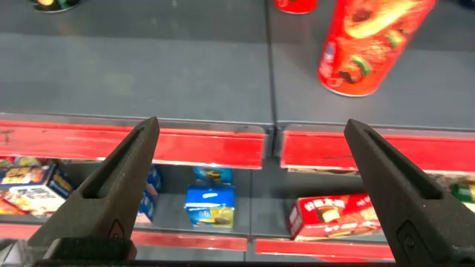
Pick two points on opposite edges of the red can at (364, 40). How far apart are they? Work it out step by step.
Real size ~ 6.5 cm
Edge pixels: (330, 30), (402, 51)
Size in pixels = sqrt((402 - 330)**2 + (51 - 30)**2) = 75 px
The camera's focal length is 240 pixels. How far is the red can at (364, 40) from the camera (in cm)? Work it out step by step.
Distance from the camera = focal length * real size / size in pixels = 240 * 6.5 / 75 = 20.8 cm
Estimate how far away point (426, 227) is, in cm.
7.0
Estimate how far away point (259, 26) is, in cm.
33.5
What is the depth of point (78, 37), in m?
0.321
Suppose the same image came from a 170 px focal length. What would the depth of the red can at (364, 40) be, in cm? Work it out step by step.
Distance from the camera = focal length * real size / size in pixels = 170 * 6.5 / 75 = 14.7 cm
